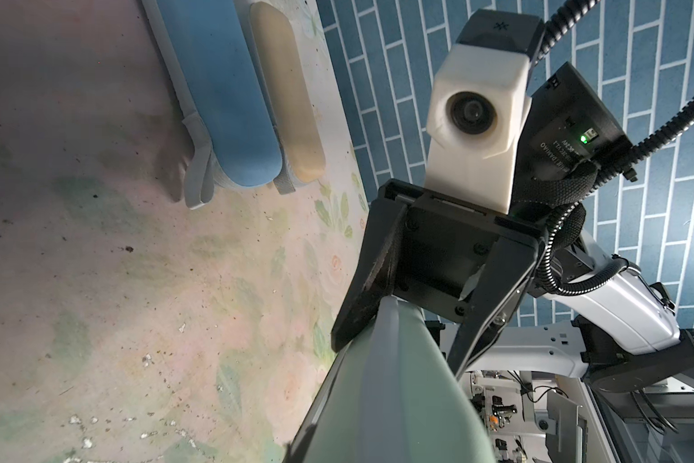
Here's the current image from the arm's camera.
to reach the tan sleeve @ (x=287, y=92) do the jaws go right? No
what sideways move puts the gripper in line with the light blue sleeve @ (x=213, y=73)? No need to be exact. My estimate is 14 cm left.
What's the depth of the tan sleeve @ (x=287, y=92) in this frame? No need to be exact. Depth: 33 cm.
